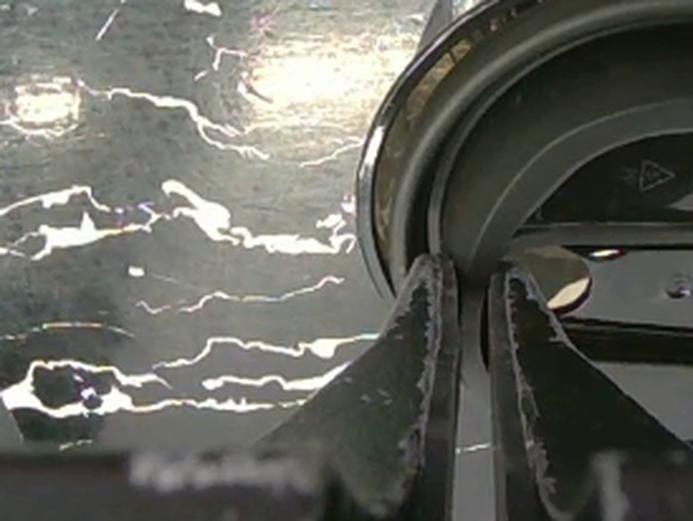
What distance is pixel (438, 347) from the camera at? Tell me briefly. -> The camera is 4.2 inches from pixel (438, 347).
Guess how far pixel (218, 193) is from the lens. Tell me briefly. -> Estimated at 10.9 inches.
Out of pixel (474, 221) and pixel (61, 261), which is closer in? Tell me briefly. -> Pixel (474, 221), I think.
